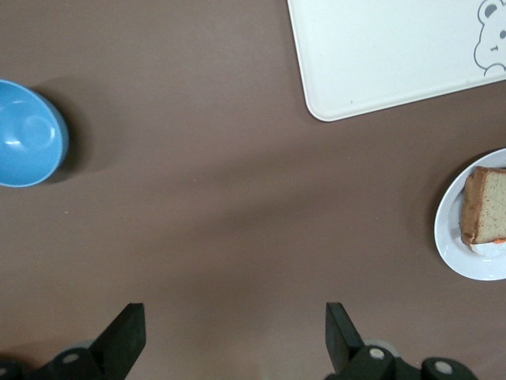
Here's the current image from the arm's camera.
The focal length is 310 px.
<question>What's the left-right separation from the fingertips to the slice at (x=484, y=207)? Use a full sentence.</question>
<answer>The left/right gap between the gripper fingers and the slice at (x=484, y=207) measures 13.3 inches right.</answer>
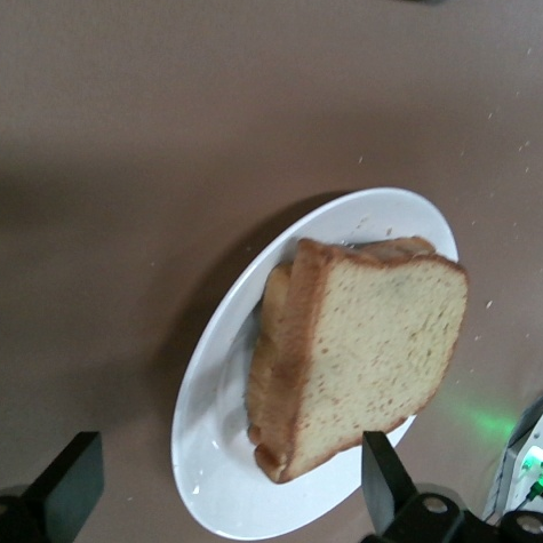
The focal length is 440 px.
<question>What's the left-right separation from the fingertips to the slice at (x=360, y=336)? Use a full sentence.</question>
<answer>The left/right gap between the gripper fingers and the slice at (x=360, y=336) measures 2.3 inches right.</answer>
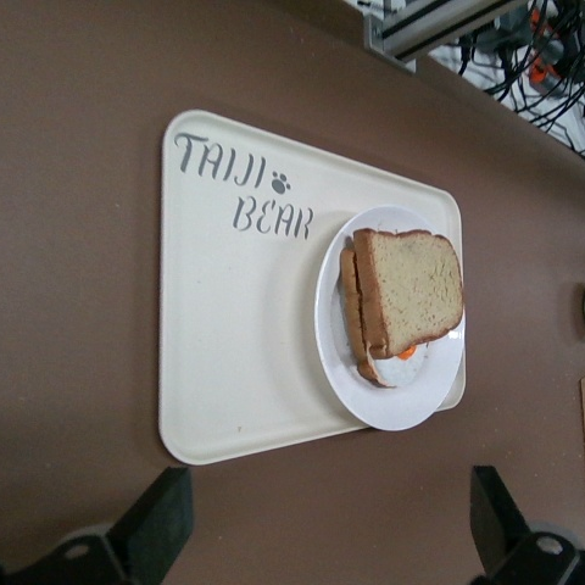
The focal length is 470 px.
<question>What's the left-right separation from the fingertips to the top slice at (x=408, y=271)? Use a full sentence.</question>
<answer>The left/right gap between the gripper fingers and the top slice at (x=408, y=271) measures 2.1 inches right.</answer>
